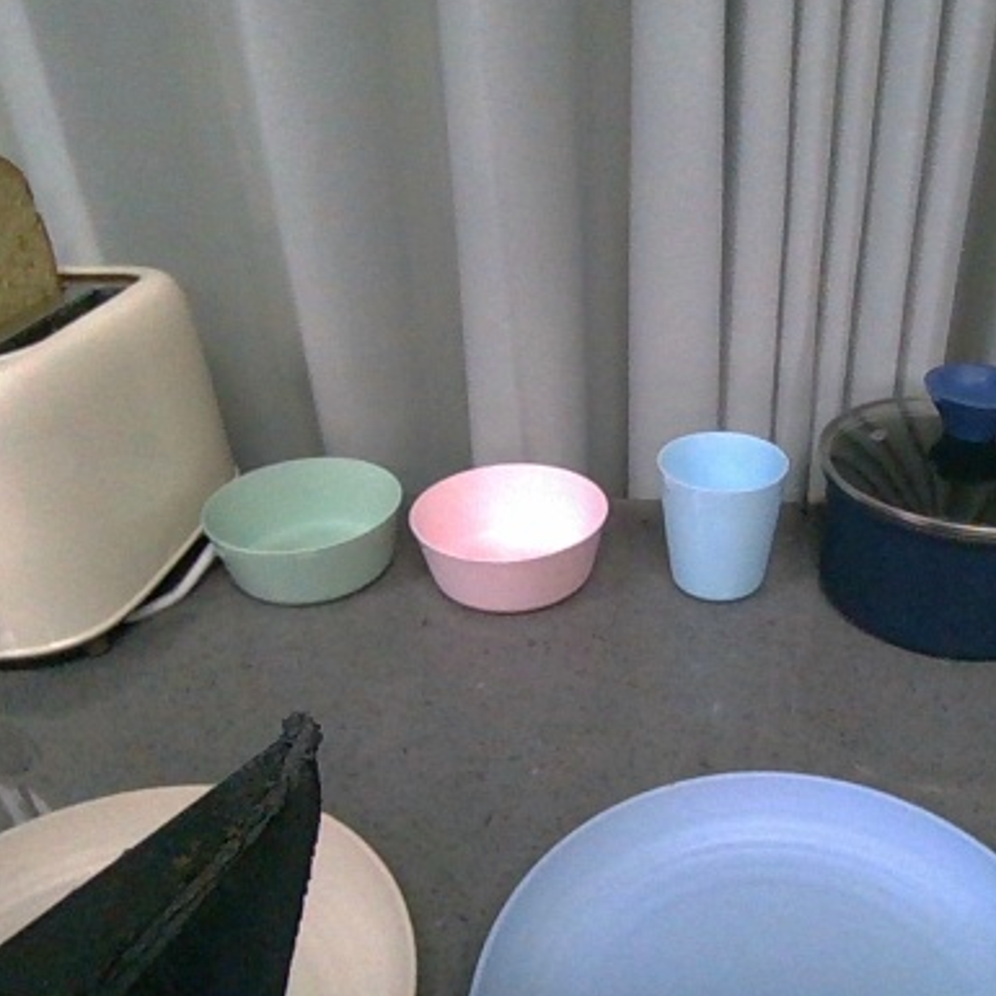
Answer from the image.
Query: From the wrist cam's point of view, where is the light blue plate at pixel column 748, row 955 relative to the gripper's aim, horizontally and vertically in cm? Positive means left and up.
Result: -2.8, -27.1
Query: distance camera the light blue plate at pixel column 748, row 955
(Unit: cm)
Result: 39.8
